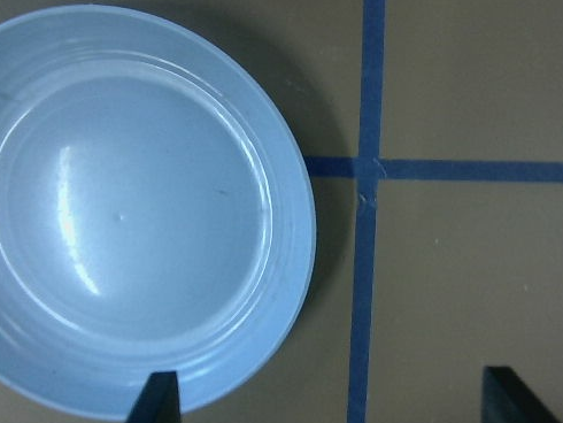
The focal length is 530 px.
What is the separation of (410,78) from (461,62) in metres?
0.024

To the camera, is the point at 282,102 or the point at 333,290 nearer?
the point at 282,102

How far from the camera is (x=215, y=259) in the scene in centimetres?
27.0

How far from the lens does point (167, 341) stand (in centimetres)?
28.3

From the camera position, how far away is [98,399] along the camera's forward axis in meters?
0.284

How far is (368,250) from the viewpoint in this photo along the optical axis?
0.866 ft

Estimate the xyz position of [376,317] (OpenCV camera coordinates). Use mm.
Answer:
(48, 54, 273)

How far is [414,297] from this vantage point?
0.268 metres

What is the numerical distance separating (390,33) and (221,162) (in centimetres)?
9.9

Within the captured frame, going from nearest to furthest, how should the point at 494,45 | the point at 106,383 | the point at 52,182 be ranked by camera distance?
the point at 494,45
the point at 52,182
the point at 106,383

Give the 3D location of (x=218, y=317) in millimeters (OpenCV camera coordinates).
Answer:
(-32, 55, 276)

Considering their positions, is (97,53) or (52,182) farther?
(52,182)

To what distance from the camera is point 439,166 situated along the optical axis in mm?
251

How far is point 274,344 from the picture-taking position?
25.7cm

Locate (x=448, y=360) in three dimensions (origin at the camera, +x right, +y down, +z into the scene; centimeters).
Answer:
(8.6, 7.6, 27.5)

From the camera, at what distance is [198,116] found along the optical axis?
252 millimetres

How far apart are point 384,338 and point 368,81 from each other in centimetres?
13.0

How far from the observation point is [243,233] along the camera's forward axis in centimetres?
26.5

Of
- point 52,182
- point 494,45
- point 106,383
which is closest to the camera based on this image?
point 494,45

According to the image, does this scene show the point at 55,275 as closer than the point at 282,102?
No

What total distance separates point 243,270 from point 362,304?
6.3cm

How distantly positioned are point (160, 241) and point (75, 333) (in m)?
0.071

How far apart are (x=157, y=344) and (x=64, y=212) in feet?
0.274
